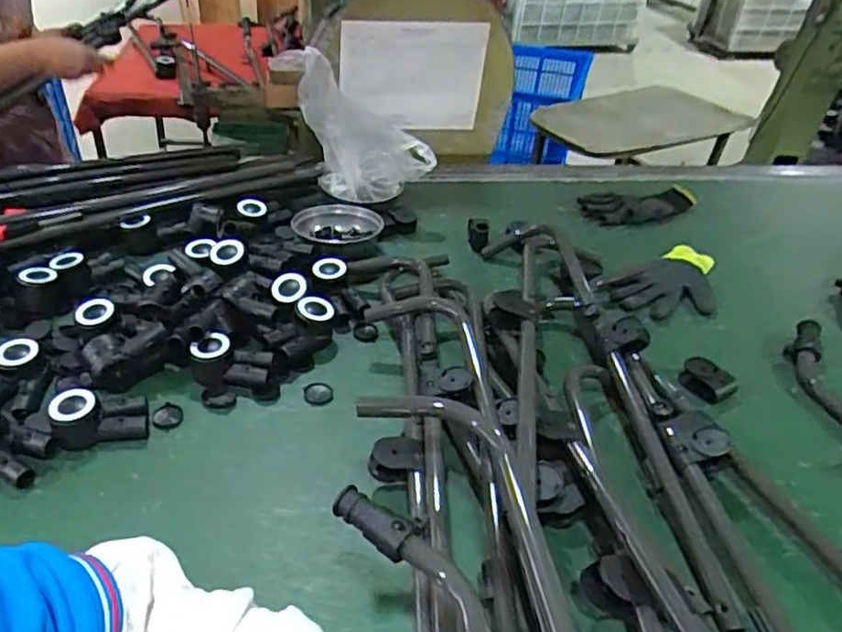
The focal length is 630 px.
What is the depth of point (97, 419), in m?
0.682
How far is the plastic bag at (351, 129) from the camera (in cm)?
108.3
